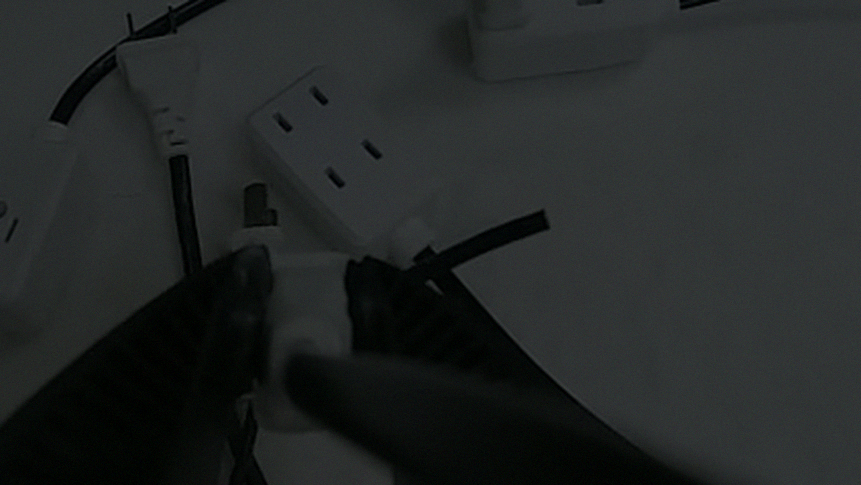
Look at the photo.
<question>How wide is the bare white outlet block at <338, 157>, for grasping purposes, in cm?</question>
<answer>3.0 cm</answer>
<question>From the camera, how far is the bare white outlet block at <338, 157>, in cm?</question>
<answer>23.5 cm</answer>
